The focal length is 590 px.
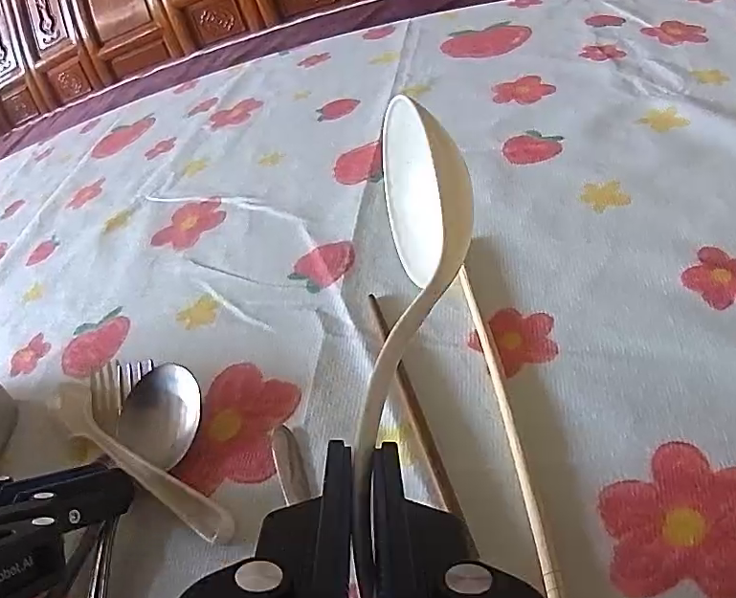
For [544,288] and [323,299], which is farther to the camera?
[323,299]

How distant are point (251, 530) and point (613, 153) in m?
0.257

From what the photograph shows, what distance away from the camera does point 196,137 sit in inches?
19.35

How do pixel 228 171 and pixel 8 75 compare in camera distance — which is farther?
pixel 8 75

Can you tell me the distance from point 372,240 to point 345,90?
8.45 inches

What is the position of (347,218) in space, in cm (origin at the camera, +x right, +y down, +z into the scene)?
(-1.1, -4.4, 32.2)

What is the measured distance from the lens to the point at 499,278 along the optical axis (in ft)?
0.829

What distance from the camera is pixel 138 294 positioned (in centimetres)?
33.6

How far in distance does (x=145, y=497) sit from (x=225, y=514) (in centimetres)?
4.3

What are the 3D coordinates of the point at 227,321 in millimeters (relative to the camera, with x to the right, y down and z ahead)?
(-70, 11, 289)

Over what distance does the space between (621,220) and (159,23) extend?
1.314 meters

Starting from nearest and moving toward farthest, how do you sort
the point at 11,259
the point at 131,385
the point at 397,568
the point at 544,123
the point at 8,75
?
the point at 397,568, the point at 131,385, the point at 544,123, the point at 11,259, the point at 8,75

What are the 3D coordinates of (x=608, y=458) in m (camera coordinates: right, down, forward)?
(0.079, 0.052, 0.177)

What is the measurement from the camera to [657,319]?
210 millimetres

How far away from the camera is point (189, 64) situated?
114.8 centimetres

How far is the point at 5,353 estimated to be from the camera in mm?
344

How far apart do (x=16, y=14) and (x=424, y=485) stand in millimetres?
1709

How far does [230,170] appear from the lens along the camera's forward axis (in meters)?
0.418

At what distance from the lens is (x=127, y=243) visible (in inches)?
15.26

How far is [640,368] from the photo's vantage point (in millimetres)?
197

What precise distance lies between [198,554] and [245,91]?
0.459m

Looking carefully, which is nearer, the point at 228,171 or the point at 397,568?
the point at 397,568

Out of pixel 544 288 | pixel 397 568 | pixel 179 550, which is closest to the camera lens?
pixel 397 568
